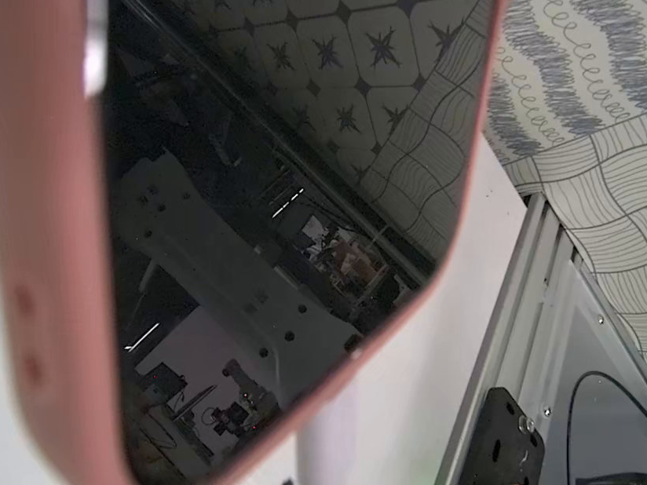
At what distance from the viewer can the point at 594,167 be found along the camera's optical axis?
0.464 metres

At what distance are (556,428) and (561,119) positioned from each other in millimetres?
243

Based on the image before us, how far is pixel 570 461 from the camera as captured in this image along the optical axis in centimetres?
43.5

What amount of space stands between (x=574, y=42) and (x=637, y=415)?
36.0 cm

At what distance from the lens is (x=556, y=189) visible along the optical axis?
496 mm

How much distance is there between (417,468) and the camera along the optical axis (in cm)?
32.2

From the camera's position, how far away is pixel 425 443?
332 millimetres

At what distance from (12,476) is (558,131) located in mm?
452

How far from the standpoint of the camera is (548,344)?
450mm

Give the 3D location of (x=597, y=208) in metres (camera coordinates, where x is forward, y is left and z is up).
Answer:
(0.487, -0.254, 0.030)

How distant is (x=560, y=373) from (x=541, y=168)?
0.175 m

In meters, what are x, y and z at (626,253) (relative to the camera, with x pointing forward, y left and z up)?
(0.501, -0.289, -0.009)

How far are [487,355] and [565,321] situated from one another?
0.432 ft

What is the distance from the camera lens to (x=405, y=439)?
320 mm

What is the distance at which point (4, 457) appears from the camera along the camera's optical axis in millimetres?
187

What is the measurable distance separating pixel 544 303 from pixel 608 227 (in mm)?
104

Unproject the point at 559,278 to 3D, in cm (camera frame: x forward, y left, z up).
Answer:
(48.9, -22.0, -3.1)

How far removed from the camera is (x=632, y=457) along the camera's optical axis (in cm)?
50.8
